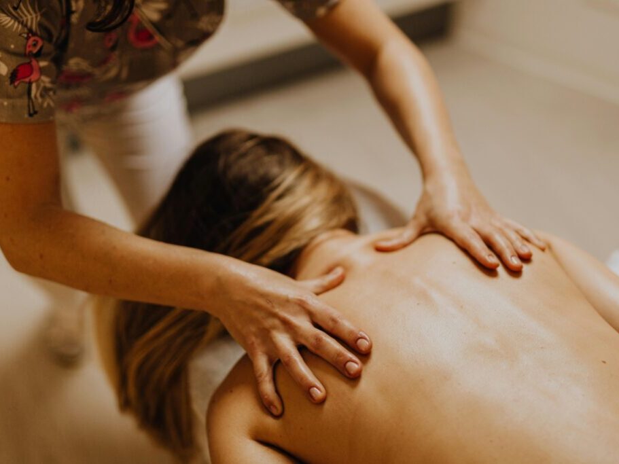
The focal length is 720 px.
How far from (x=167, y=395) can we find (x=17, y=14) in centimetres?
74

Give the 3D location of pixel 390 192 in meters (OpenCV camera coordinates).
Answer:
(0.27, -0.13, 2.37)

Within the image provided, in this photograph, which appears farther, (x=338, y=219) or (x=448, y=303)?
(x=338, y=219)

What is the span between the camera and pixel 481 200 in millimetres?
1208

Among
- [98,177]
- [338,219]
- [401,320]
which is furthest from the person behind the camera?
[98,177]

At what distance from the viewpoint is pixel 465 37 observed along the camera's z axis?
322cm

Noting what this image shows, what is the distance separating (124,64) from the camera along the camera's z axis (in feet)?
4.27

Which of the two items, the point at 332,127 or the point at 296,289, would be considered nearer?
the point at 296,289

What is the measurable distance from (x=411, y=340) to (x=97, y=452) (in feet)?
3.25

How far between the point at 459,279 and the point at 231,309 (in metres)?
0.33

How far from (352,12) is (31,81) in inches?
26.0

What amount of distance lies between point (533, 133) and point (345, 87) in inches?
31.6

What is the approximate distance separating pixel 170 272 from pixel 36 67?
1.13 ft

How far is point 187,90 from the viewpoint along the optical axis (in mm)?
2830

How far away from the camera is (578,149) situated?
247 centimetres

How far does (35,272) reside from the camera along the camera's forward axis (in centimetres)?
111

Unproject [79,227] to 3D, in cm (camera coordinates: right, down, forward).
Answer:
(-34, -1, 108)

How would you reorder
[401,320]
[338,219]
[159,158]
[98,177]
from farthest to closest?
[98,177] → [159,158] → [338,219] → [401,320]

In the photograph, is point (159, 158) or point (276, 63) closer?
point (159, 158)

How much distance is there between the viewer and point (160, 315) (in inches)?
52.5

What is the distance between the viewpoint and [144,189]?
1685 mm

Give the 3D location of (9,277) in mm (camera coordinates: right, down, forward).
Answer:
(-897, 136, 2163)

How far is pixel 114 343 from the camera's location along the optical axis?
1.42 m
